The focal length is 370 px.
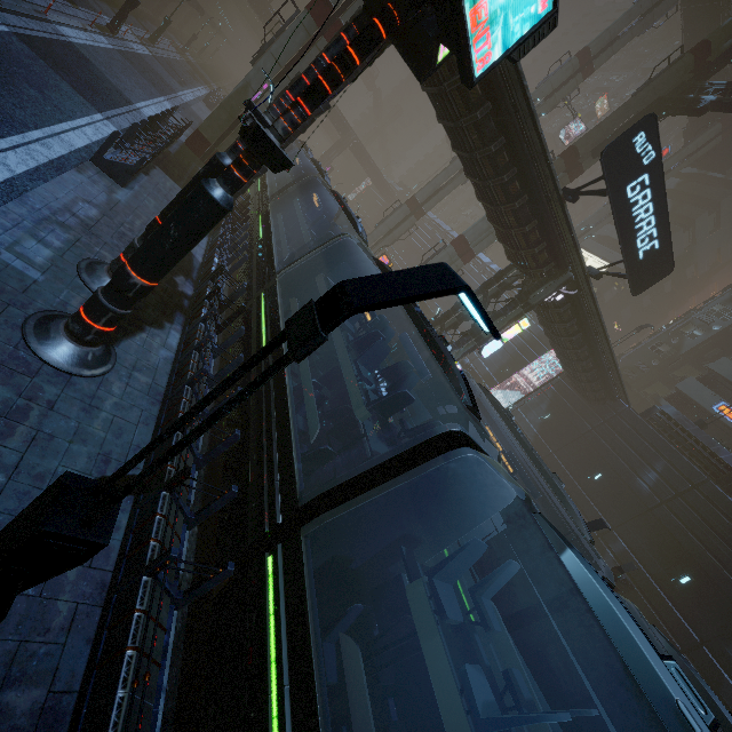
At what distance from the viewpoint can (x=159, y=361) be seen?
8109 millimetres

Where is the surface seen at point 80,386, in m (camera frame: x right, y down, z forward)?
(-4.84, 0.34, 6.20)

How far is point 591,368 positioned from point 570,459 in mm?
7031

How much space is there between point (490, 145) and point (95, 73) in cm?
1708

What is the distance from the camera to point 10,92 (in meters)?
9.84

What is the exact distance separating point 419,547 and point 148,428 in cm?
533

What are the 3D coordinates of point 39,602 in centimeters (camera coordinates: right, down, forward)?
(-370, 268, 415)

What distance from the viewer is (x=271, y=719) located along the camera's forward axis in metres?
4.02

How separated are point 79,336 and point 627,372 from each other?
4447cm

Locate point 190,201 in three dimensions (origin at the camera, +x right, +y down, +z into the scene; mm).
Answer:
(-2631, -2459, 5484)

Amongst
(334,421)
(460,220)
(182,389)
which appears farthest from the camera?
(460,220)

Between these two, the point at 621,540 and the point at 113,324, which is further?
the point at 621,540

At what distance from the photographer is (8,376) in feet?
17.6

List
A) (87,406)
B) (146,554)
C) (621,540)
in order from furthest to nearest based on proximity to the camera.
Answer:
1. (621,540)
2. (87,406)
3. (146,554)

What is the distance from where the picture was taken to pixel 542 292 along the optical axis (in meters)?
19.7

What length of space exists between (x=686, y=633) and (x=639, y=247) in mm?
19363

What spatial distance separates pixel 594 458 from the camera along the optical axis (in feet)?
83.7

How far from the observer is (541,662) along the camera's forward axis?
9.96 metres

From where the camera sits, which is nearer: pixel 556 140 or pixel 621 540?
pixel 621 540

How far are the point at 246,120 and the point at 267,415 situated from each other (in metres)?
5.08

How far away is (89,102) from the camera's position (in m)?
13.5

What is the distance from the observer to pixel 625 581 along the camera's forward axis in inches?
743

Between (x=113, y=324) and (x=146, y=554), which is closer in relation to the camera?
(x=146, y=554)
